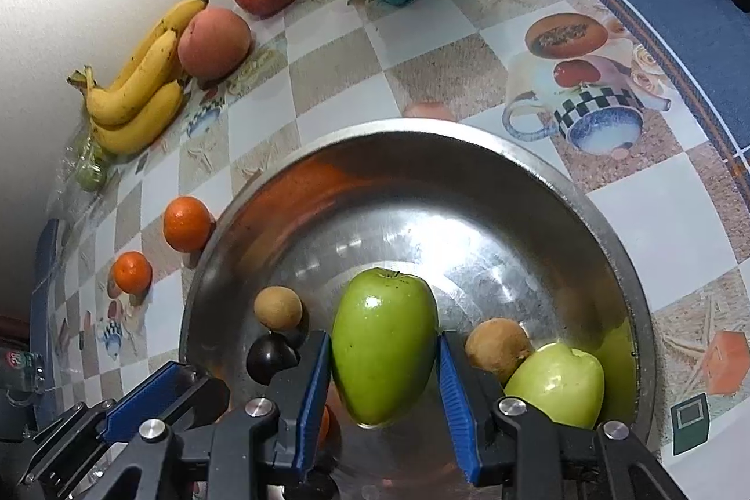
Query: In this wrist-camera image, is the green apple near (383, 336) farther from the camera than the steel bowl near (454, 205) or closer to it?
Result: Closer
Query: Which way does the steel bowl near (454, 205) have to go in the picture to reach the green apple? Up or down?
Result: Down
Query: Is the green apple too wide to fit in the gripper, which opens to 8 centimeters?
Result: No
